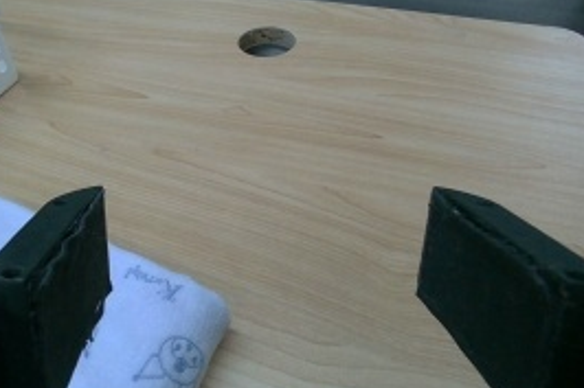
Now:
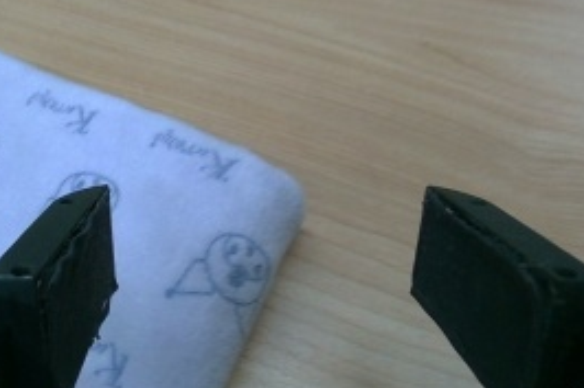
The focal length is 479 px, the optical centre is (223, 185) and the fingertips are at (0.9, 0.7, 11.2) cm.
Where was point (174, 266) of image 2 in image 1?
[138, 359]
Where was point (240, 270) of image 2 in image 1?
[182, 361]
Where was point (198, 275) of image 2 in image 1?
[154, 365]
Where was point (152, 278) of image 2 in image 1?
[123, 369]
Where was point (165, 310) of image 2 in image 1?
out of view
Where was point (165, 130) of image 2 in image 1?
[135, 266]
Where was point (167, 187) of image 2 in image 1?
[135, 306]
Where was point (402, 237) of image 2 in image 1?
[301, 333]
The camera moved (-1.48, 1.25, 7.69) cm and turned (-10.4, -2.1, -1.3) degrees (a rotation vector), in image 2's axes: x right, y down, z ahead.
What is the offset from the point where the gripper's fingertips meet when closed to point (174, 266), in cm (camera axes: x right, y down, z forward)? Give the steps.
In image 1: (138, 359)
Lens distortion: small
Corrected for the turn = (138, 359) rotated by (10.4, 2.1, 1.3) degrees = (157, 263)
Shift in x = 157 − 174 = -17 px
Pixels from centre = 157 − 223 = -66 px
Depth = (focal length × move right − pixels from centre × move ahead) ÷ shift = (479 × (-1.48) − (-66) × 7.69) ÷ (-17) = (-708.92 − (-507.54)) ÷ (-17) = -201.38 ÷ (-17) = 11.8 cm
Right of the camera = (x − centre x) × depth ÷ focal length = (174 − 223) × 11.8 ÷ 479 = -1.2 cm
Down from the camera = (y − centre y) × depth ÷ focal length = (266 − 185) × 11.8 ÷ 479 = 2.0 cm
Offset = (right, down, depth) − fingertips = (-1.2, 2.0, 11.8) − (0.9, 0.7, 11.2) = (-2.1, 1.3, 0.6) cm
Would closing now pinch that exact spot? maybe
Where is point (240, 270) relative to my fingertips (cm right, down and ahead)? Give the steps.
In image 1: (182, 361)
Lens distortion: small
Corrected for the turn = (182, 361) rotated by (10.4, 2.1, 1.3) degrees = (198, 266)
Shift in x = 198 − 240 = -42 px
Pixels from centre = 198 − 223 = -25 px
Depth = (focal length × move right − pixels from centre × move ahead) ÷ shift = (479 × (-1.48) − (-25) × 7.69) ÷ (-42) = (-708.92 − (-192.25)) ÷ (-42) = -516.67 ÷ (-42) = 12.3 cm
Right of the camera = (x − centre x) × depth ÷ focal length = (240 − 223) × 12.3 ÷ 479 = 0.4 cm
Down from the camera = (y − centre y) × depth ÷ focal length = (270 − 185) × 12.3 ÷ 479 = 2.2 cm
Offset = (right, down, depth) − fingertips = (0.4, 2.2, 12.3) − (0.9, 0.7, 11.2) = (-0.5, 1.5, 1.1) cm
Would closing now pinch that exact spot? maybe
